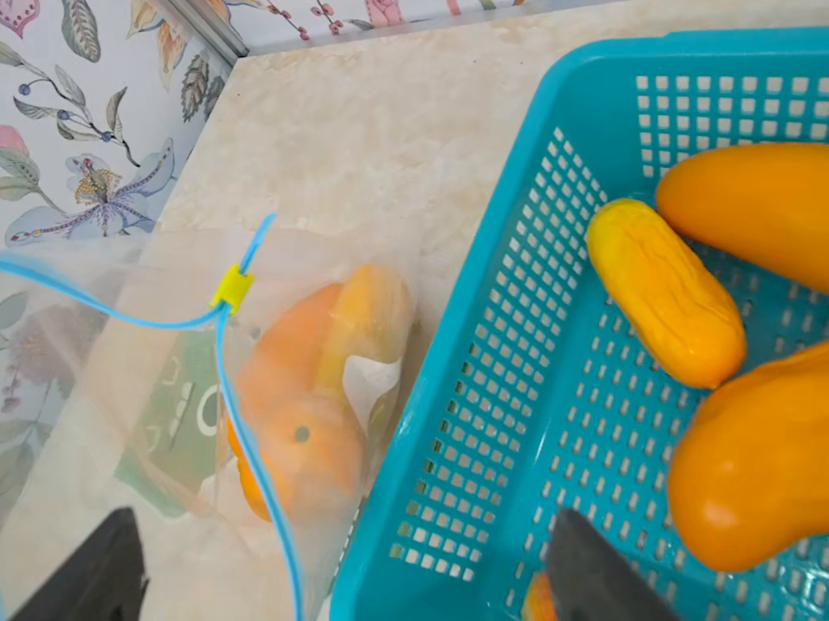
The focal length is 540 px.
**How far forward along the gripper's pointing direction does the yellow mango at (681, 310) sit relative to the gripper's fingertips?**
180 mm

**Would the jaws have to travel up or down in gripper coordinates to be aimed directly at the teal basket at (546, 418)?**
Down

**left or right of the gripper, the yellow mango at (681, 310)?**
Right

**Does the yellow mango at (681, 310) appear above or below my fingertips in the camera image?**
Above

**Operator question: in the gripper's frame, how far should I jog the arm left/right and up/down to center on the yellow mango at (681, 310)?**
172 mm to the right; 72 mm down

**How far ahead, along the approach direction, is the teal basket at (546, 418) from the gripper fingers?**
199 mm

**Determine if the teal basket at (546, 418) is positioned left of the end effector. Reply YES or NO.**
NO

